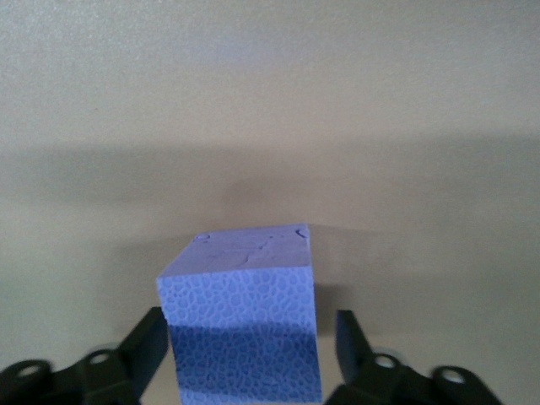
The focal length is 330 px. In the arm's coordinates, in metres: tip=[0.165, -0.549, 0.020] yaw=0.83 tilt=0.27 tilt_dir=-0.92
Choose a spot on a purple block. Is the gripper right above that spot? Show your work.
Purple block: at (240, 325)
Going straight down, the gripper lands at: (252, 329)
Gap right in the image ≈ 0.000 m
Gap up in the image ≈ 0.031 m
Image right, in the arm's axes = (cos(yaw), sin(yaw)) = (cos(0.83), sin(0.83)) = (0.675, 0.738)
Image up, in the arm's axes = (-sin(yaw), cos(yaw)) = (-0.738, 0.675)
Move = gap right × image right + gap up × image up = 0.000 × (0.675, 0.738) + 0.031 × (-0.738, 0.675) = (-0.023, 0.021) m
New position = tip + move = (0.165, -0.549) + (-0.023, 0.021) = (0.142, -0.528) m
Distance to move = √((-0.023)² + 0.021²) = 0.031 m
Lined up (within 0.02 m)? 0.031 ≥ 0.02, so no
